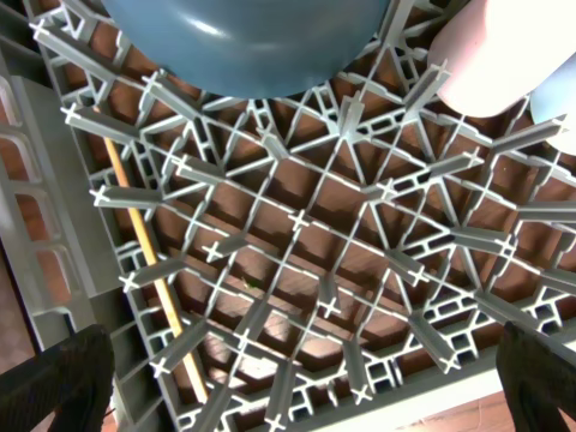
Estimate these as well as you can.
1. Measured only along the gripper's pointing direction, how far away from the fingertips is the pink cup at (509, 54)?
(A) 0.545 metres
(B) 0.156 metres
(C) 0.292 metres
B
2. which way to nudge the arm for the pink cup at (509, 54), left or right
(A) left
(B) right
B
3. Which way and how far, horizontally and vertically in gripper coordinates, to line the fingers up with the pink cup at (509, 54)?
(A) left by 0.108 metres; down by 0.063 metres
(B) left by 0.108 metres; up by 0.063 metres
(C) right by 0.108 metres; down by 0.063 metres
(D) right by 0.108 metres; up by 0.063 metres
D
